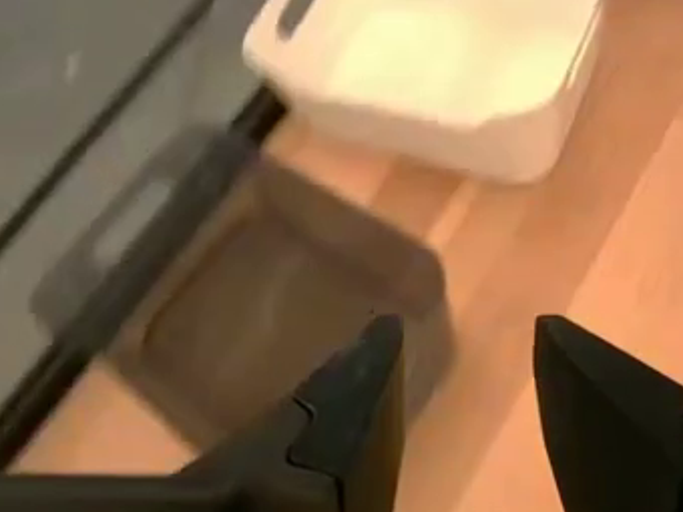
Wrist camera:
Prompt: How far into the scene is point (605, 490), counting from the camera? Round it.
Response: 9 cm

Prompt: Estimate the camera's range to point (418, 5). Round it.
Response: 44 cm

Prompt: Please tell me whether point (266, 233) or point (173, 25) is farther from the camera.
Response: point (173, 25)

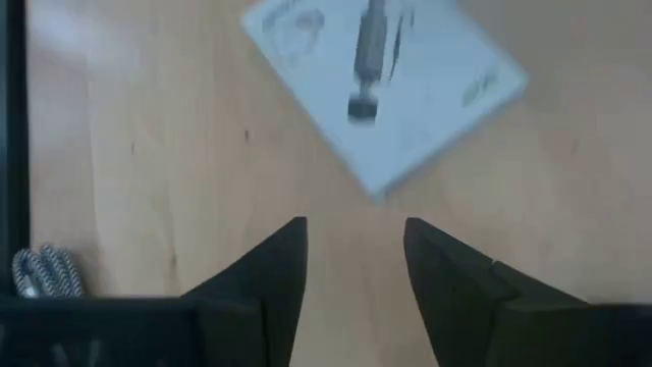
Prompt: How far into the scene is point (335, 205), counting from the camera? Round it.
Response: 16 cm

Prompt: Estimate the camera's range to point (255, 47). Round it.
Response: 18 cm

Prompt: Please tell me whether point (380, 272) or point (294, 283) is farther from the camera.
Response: point (380, 272)

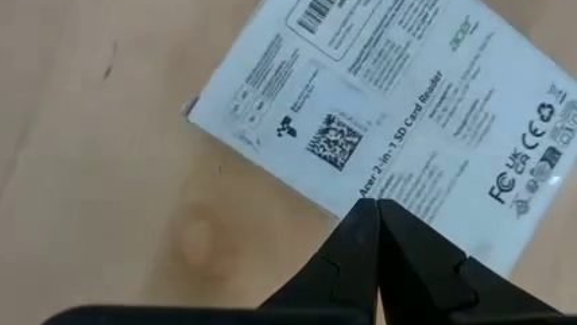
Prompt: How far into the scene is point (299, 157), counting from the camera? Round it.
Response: 13 cm

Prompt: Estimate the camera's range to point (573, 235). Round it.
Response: 17 cm

